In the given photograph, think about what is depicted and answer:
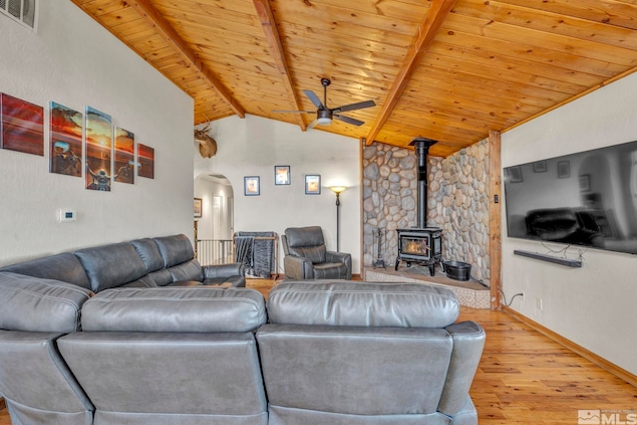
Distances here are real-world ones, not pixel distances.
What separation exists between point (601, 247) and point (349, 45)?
9.01ft

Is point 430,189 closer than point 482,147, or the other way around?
point 482,147

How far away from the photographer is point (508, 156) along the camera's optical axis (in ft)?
11.9

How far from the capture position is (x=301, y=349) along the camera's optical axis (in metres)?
1.10

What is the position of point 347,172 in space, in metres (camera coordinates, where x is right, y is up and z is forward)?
(0.58, 0.80, 5.89)

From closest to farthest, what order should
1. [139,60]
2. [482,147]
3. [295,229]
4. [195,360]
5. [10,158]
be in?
[195,360]
[10,158]
[139,60]
[482,147]
[295,229]

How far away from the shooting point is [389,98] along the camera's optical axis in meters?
3.48

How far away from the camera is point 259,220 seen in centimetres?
599

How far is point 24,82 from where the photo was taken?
6.98ft

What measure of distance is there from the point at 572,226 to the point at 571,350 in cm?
116

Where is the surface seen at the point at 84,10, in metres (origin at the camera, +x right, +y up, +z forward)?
(-2.12, 1.83, 2.69)

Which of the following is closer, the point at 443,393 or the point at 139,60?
the point at 443,393

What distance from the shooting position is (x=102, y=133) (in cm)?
288

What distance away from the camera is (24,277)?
1.48 m

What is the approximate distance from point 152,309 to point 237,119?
5543 mm

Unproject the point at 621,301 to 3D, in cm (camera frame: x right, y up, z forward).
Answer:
(235, -69, 230)

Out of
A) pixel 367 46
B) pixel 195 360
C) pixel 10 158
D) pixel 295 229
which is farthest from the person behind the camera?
pixel 295 229

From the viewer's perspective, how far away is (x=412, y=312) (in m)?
1.16

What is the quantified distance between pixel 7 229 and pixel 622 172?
4.36 meters

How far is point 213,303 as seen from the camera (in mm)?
1160

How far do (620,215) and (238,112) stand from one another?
216 inches

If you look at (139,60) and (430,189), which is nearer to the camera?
(139,60)

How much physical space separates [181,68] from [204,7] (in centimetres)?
140
